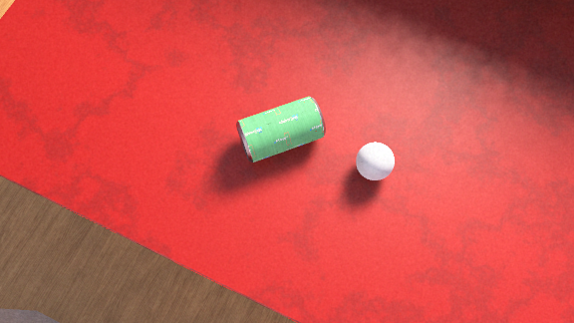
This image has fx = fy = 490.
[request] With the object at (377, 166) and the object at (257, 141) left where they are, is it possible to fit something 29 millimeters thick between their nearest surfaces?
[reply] Yes.
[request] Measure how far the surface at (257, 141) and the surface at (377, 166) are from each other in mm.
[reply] Approximately 175 millimeters.
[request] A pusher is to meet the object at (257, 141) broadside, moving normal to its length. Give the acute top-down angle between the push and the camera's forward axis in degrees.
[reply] Approximately 21°.
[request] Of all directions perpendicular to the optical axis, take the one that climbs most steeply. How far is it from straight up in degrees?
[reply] Approximately 72°.
